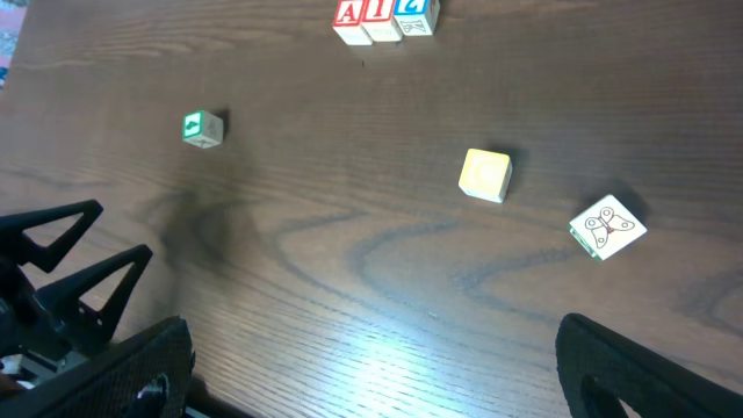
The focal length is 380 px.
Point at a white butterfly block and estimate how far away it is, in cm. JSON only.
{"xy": [605, 228], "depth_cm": 22.8}
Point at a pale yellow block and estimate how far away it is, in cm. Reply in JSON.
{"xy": [485, 170], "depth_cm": 26.2}
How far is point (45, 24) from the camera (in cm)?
66.5
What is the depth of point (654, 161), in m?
0.247
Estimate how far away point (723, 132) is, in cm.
23.5
